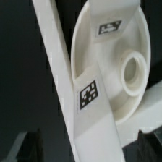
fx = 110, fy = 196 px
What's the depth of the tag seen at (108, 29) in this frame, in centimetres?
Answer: 11.6 cm
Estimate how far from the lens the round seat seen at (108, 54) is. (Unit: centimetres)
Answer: 16.9 cm
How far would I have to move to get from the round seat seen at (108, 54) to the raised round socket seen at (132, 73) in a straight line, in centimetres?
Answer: 3.9 cm
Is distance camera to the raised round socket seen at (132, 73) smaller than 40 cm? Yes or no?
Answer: yes
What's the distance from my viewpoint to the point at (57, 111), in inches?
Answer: 7.6 in
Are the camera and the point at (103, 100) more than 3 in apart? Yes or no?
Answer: yes
